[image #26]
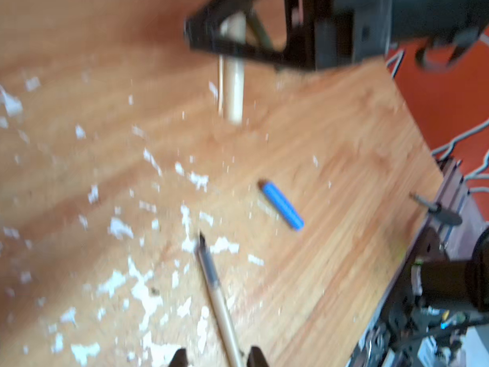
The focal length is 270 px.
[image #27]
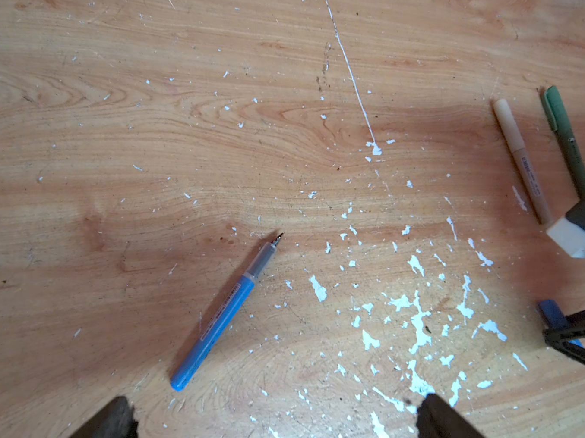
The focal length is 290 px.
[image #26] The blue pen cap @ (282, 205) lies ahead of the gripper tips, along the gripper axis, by 7.2 inches.
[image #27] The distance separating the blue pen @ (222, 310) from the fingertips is 4.3 inches.
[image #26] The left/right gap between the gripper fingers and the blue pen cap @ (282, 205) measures 2.8 inches to the right.
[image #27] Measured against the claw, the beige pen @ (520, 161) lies right.
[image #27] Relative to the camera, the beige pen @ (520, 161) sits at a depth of 12.4 inches.
